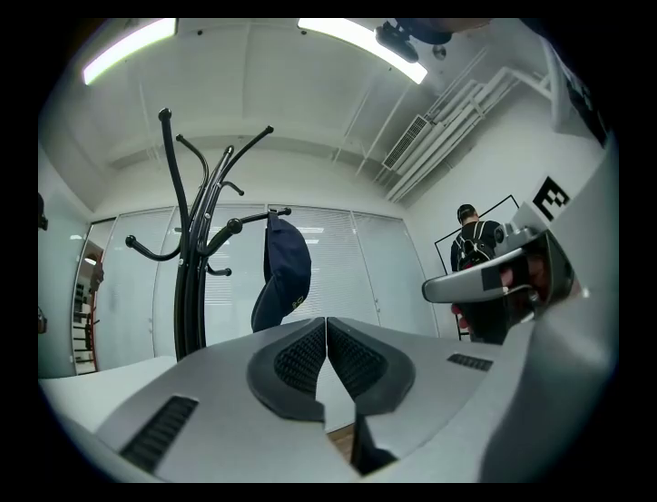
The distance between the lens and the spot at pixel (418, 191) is two hundred three centimetres.
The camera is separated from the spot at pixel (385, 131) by one hundred fifty-seven centimetres.
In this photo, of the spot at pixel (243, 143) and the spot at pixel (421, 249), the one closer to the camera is the spot at pixel (243, 143).
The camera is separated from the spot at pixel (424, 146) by one hundred thirty centimetres.
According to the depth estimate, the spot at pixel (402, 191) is two hundred two centimetres from the camera.
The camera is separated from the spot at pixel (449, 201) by one hundred fifty-five centimetres.
